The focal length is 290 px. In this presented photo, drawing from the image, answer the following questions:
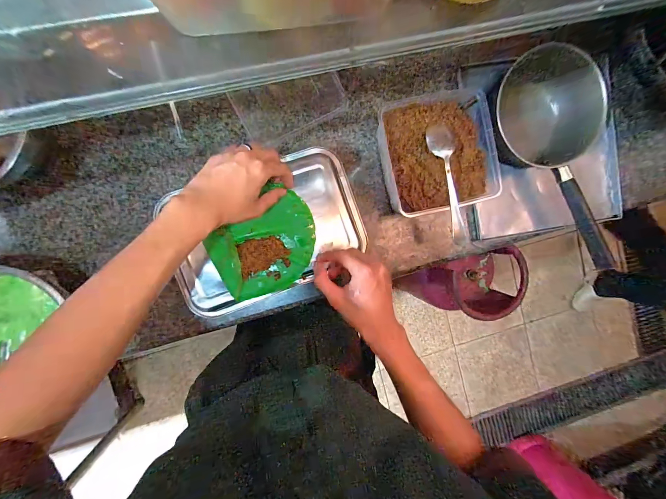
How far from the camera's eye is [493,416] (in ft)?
5.102

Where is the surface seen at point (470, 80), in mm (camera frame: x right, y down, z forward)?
(226, -278, 484)

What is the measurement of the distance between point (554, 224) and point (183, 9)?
0.635 meters

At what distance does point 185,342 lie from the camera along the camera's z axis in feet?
4.356

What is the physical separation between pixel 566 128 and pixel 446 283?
614 millimetres

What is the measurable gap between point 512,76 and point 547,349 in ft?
5.406

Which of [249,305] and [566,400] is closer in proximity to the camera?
[249,305]

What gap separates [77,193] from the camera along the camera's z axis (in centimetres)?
44.1

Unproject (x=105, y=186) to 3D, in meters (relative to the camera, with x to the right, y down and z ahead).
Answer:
(-0.345, -0.095, 0.446)

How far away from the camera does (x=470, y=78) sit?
19.10 inches

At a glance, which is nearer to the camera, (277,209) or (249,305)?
(277,209)

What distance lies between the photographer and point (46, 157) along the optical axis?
0.426 metres

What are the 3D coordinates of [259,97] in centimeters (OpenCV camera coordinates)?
(-11.5, -23.9, 46.3)

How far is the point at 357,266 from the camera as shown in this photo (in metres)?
0.379

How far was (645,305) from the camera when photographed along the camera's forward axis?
59.09 inches

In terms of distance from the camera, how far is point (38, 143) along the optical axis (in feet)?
1.378

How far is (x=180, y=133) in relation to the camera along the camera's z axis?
0.453 metres

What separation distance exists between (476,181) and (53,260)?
655 mm

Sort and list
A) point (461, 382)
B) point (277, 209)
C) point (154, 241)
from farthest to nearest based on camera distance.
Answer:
point (461, 382), point (277, 209), point (154, 241)

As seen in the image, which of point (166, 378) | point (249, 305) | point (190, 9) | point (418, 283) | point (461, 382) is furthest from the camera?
point (461, 382)

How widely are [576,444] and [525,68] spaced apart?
5.607 feet

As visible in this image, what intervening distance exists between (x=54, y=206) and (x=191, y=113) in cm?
24.5

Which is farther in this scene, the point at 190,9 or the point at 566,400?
the point at 566,400
